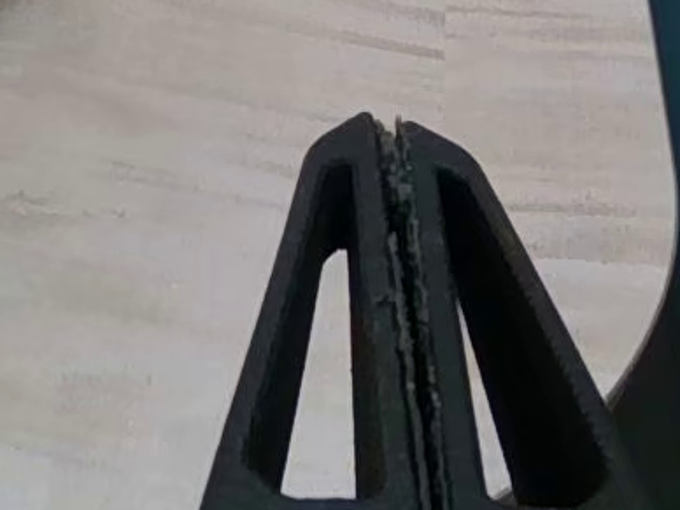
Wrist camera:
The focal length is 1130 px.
What is the distance between the camera and the point at (113, 447)?

0.259 m.

Could you check which is nearer to the camera, the point at (44, 240) or the point at (679, 58)?

The point at (44, 240).

Is the point at (63, 42) nearer to the camera than the point at (233, 269), or the other way round?

The point at (233, 269).

How far from the point at (233, 269) is the point at (14, 25)?

0.123 m.

